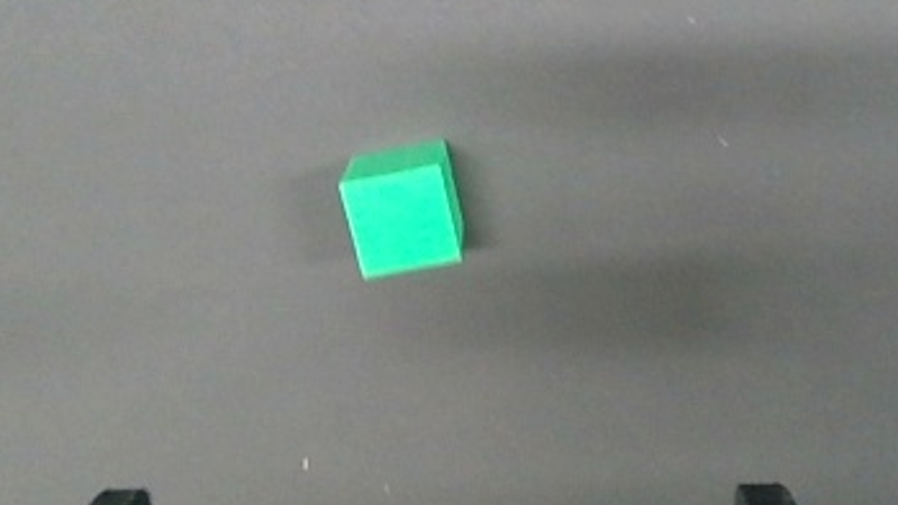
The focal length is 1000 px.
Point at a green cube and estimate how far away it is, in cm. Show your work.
Position in the image: (404, 211)
Edges: (348, 220), (457, 199)
Span in the image = √((457 - 348)² + (220 - 199)²) = 111 px
Actual span ≈ 3.8 cm
Distance from the camera = focal length · actual span / span in the image = 1000 · 3.8 / 111 = 34.2 cm
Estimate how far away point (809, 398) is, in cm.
40.2
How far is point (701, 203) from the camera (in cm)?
37.7
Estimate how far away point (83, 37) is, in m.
0.355
